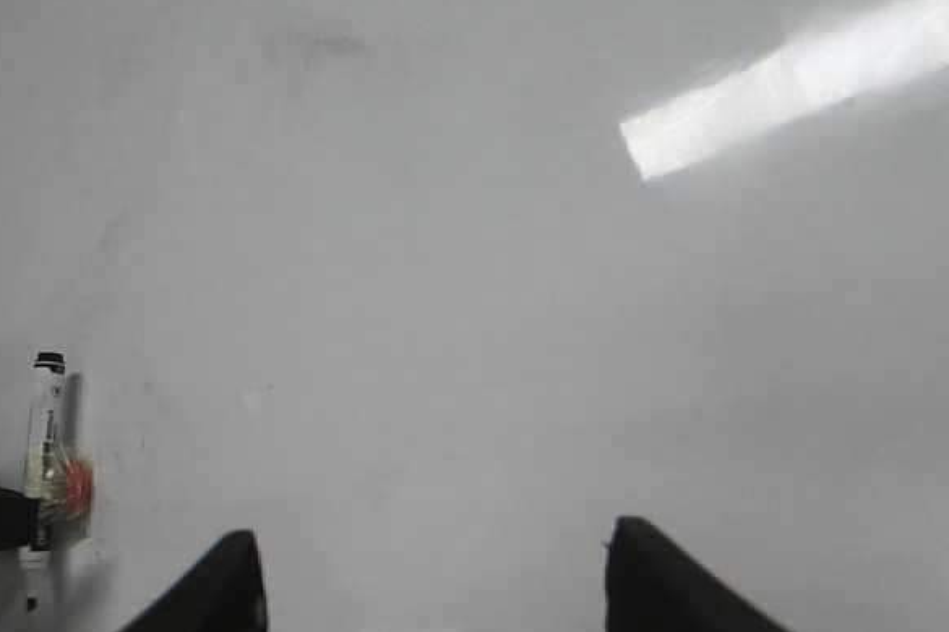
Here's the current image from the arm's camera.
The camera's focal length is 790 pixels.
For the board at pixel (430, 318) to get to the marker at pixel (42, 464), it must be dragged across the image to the left.
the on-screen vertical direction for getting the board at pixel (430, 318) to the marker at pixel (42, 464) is down
